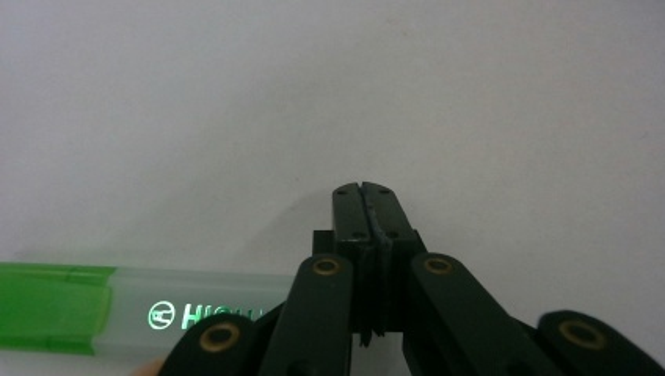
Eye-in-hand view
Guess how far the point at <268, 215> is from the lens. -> That's 13.5 centimeters.
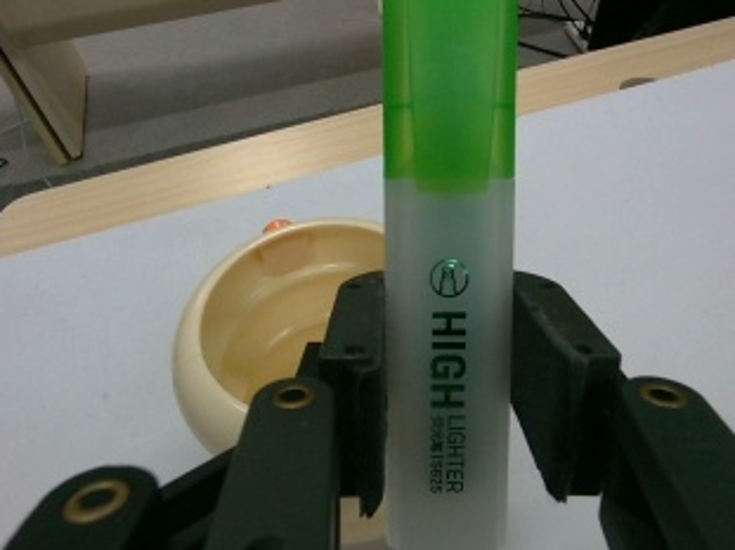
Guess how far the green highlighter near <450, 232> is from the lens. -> That's 8.3 centimeters.
